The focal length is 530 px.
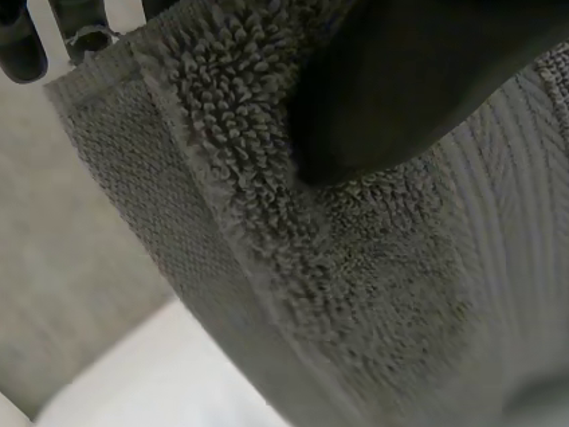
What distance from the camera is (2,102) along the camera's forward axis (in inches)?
24.56

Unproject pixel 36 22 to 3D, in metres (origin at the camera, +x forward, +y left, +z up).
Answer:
(0.622, 0.303, 0.235)

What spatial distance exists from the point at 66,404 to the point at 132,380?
0.126 meters

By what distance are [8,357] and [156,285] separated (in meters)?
0.219

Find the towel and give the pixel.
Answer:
(352,279)

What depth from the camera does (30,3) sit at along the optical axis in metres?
0.616

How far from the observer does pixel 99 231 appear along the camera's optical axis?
0.691 m

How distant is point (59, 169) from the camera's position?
2.163 ft

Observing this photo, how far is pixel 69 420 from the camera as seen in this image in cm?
62.9

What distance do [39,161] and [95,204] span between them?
0.292 feet

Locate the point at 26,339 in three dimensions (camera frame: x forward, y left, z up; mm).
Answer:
(685, 349, -170)

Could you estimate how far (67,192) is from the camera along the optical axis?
66.8cm

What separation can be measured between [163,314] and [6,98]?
0.344 metres

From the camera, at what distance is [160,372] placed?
59.3 centimetres

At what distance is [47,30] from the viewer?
2.058 ft
